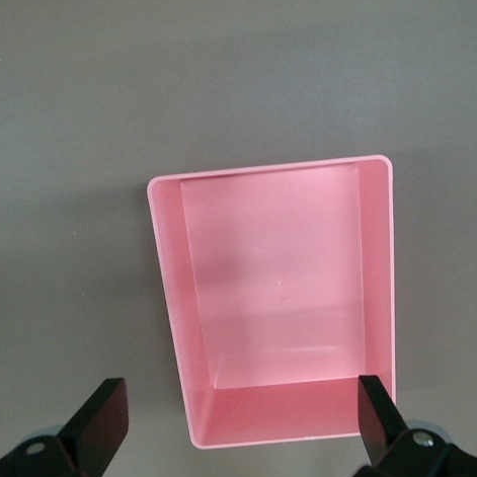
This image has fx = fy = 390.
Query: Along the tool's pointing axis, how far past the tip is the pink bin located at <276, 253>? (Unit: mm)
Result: 342 millimetres.
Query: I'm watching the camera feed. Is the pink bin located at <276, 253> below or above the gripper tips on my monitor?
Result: Above.
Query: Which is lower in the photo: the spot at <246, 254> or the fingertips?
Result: The fingertips.
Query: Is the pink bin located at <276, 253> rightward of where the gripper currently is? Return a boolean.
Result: True
